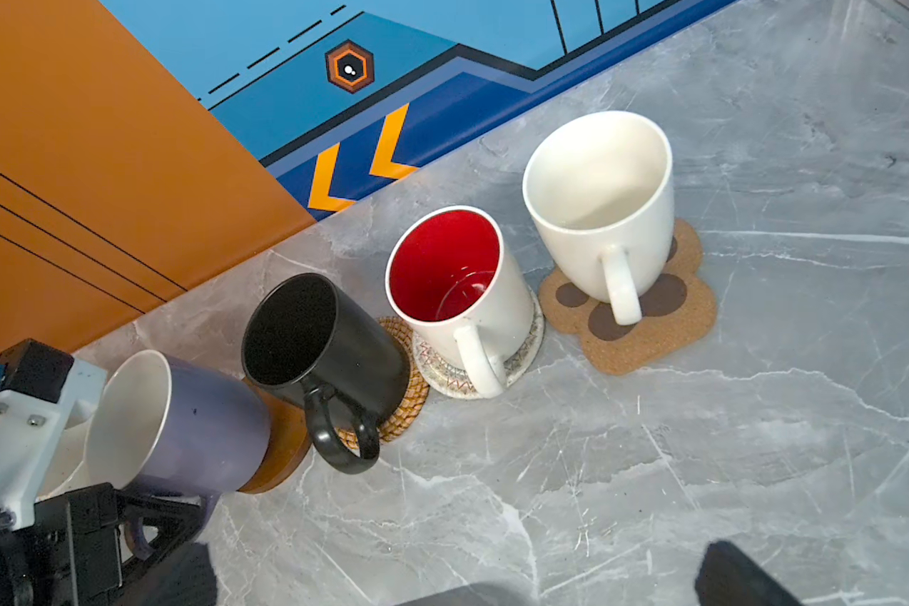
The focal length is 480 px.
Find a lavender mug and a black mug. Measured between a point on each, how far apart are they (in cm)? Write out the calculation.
Lavender mug: at (195, 425), depth ≈ 32.0 cm
Black mug: at (327, 354), depth ≈ 30.2 cm
Gap in the image plane ≈ 10.4 cm
Depth gap = 32.0 - 30.2 = 1.8 cm
Distance = √(gap in the image plane² + depth gap²) = √(10.4² + 1.8²) = 10.6 cm
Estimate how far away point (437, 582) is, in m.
0.308
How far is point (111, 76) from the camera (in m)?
0.411
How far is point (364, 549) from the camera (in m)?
0.338
